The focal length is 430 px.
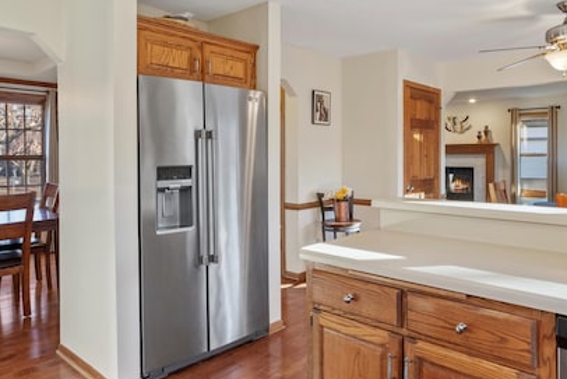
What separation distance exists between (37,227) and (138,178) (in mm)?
1814

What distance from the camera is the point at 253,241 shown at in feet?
10.3

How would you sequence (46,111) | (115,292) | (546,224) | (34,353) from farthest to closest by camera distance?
(46,111) > (34,353) > (115,292) > (546,224)

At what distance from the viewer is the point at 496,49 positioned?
4.22m

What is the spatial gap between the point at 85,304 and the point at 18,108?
4326mm

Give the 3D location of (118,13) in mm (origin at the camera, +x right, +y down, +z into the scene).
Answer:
(-900, -967, 2383)

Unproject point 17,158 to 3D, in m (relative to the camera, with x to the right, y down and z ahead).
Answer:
(-3.50, -0.42, 5.98)

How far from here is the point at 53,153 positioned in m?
6.06

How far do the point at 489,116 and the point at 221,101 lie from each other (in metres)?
6.03

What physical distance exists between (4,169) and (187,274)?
4414 millimetres

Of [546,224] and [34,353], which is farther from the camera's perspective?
[34,353]

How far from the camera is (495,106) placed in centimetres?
721

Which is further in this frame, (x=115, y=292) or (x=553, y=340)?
(x=115, y=292)

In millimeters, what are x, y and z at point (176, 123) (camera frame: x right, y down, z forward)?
(-637, -400, 2641)

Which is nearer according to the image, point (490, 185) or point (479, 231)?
point (479, 231)

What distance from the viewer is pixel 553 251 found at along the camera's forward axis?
1.71m

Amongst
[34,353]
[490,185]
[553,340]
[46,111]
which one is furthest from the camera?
[46,111]

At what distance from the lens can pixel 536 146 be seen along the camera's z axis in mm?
6911

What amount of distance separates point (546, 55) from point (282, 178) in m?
2.73

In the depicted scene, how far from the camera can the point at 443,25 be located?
3706mm

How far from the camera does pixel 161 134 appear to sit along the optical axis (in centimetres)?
258

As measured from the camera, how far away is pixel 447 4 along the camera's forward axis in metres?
3.18

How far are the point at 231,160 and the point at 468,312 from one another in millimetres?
1938
